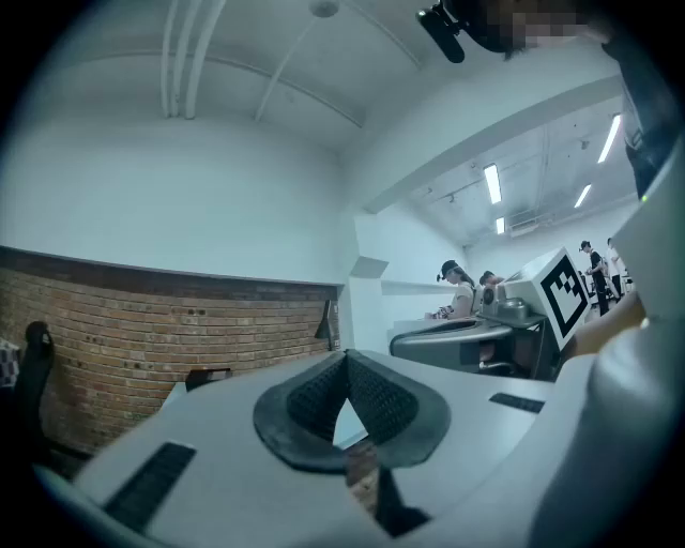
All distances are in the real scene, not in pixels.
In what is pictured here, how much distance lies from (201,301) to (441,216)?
14.185 feet

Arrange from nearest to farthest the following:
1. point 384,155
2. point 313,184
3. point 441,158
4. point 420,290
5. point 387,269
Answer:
point 441,158 → point 384,155 → point 313,184 → point 387,269 → point 420,290

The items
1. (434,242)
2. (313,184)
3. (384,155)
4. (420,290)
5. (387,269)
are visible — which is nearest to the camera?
(384,155)

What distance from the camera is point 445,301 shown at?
3220 millimetres

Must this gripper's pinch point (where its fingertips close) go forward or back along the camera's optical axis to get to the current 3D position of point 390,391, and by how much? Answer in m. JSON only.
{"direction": "back", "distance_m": 0.048}

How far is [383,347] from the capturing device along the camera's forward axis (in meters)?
1.423

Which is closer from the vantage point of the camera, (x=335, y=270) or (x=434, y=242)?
(x=335, y=270)

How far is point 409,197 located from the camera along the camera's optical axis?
2.691m

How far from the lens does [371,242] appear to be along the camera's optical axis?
1438 millimetres

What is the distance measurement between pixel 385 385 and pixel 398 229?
2.421 m

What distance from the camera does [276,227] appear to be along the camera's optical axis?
1.126 m

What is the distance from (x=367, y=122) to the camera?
144.6 cm

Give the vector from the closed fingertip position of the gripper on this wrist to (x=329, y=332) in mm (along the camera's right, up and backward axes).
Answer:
(-109, -338, -895)

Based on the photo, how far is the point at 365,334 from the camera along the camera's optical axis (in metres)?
1.337

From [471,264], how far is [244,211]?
6.152 meters

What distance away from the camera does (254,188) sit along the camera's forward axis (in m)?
1.067

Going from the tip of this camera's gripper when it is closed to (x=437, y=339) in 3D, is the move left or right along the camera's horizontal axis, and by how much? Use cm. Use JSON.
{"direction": "right", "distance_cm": 6.6}

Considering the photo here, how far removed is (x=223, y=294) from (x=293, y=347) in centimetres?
62.6

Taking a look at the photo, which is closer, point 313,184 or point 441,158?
point 441,158

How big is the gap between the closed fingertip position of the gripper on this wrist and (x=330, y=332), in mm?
963

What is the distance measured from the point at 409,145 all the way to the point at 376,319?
1.551 metres

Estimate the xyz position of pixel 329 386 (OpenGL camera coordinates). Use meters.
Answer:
(-0.009, -0.065, -0.080)

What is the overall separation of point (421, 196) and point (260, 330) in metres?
3.138

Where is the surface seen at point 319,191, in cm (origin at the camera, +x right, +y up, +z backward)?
(-24.8, 79.6, -148.0)

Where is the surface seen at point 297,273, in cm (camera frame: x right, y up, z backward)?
(-34.7, -1.1, -114.7)

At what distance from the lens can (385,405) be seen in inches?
2.49

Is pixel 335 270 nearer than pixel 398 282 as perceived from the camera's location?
Yes
